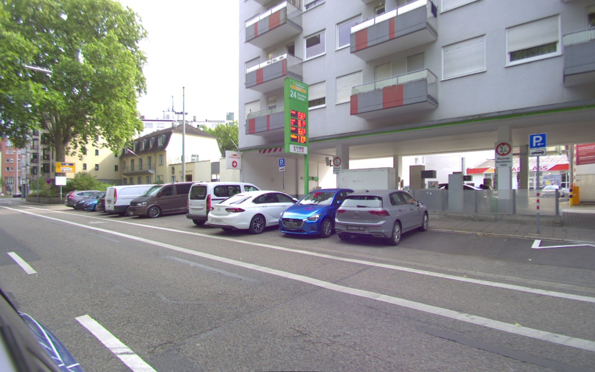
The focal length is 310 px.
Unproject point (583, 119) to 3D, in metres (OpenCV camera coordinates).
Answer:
(10.86, -2.37, 11.55)

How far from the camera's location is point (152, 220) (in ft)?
56.1

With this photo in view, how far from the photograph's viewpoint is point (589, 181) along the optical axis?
2135 cm

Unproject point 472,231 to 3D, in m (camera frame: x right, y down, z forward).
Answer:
(5.79, 1.45, 9.98)

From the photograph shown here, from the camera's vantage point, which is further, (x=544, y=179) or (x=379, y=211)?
(x=544, y=179)

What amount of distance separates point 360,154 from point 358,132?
774 cm

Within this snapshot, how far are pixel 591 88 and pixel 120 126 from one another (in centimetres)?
4417

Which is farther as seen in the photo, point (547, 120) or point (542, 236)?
point (547, 120)

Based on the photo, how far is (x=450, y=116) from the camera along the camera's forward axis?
12737 millimetres

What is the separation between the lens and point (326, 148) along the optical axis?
18.8 meters

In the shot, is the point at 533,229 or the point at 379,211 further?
the point at 533,229

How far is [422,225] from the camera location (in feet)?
33.1

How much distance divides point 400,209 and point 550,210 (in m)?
6.35

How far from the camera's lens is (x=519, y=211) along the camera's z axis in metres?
11.3

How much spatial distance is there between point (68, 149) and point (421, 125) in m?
53.7

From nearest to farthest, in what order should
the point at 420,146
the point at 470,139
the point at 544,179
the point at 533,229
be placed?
the point at 533,229 < the point at 470,139 < the point at 420,146 < the point at 544,179

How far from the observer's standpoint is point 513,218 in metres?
11.3

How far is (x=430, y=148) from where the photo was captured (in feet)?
63.6

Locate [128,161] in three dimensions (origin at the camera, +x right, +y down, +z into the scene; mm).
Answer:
(-30702, -4207, 57806)

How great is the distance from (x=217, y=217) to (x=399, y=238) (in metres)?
5.84

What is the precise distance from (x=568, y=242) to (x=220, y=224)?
9.81 metres

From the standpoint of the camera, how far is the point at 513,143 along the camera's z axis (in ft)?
39.7

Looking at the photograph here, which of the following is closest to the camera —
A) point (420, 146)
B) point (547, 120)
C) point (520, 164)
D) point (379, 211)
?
point (379, 211)
